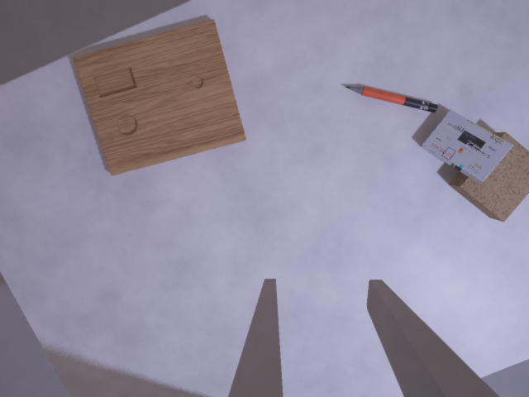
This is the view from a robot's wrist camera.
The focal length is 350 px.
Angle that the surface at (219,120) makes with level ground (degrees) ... 0°
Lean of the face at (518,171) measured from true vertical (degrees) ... 90°
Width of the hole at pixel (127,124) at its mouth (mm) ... 22 mm
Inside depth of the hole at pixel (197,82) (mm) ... 3 mm
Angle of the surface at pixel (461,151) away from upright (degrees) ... 65°
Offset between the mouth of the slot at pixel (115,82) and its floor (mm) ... 5 mm
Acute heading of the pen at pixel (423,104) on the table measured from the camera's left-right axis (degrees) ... 13°
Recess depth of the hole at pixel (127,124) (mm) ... 4 mm
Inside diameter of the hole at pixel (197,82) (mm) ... 12 mm
